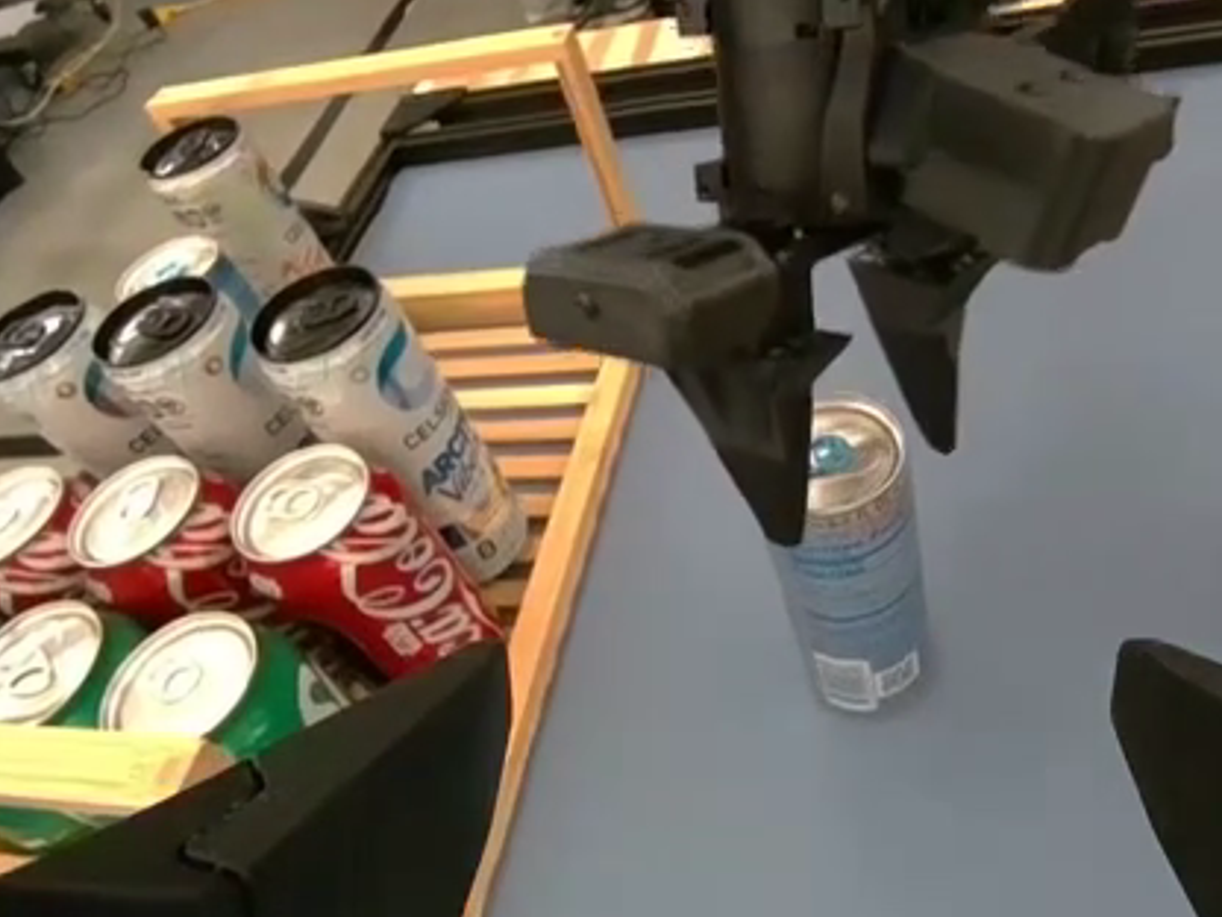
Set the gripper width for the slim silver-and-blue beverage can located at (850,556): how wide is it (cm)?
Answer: about 4.8 centimetres
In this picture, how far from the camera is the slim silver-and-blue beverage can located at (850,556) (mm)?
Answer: about 302 millimetres
